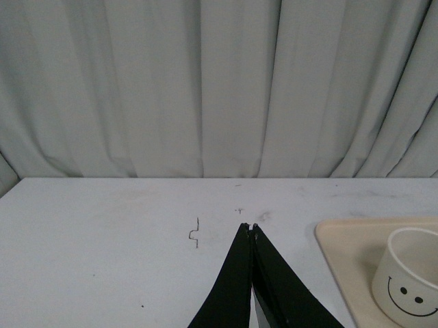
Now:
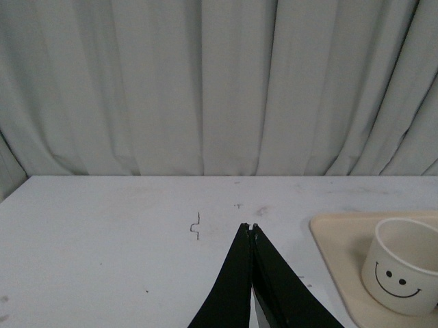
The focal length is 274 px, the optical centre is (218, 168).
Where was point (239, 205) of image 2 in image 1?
[240, 209]
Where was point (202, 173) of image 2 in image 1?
[202, 175]
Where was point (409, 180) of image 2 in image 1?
[418, 182]
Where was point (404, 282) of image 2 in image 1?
[420, 300]
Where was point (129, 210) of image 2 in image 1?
[124, 215]
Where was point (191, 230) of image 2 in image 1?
[190, 237]
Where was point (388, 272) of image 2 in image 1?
[402, 288]
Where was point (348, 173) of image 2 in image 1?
[354, 175]
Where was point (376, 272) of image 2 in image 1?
[389, 287]
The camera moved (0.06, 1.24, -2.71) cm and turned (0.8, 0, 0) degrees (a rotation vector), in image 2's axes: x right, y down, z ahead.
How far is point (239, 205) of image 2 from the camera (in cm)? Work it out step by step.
In image 1: (240, 209)
Lens distortion: small
Corrected for the turn = (240, 209) rotated by (-0.8, 0, 0) degrees = (240, 213)
Shift in y = 213 - 205 = 8 px, too small to triangulate
Depth by eye ≈ 53.7 cm
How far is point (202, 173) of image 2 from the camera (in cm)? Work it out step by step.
In image 1: (202, 175)
Lens distortion: small
Corrected for the turn = (202, 175) rotated by (-0.8, 0, 0) degrees = (202, 179)
Shift in y = 179 - 173 = 6 px, too small to triangulate
Depth by eye ≈ 62.4 cm
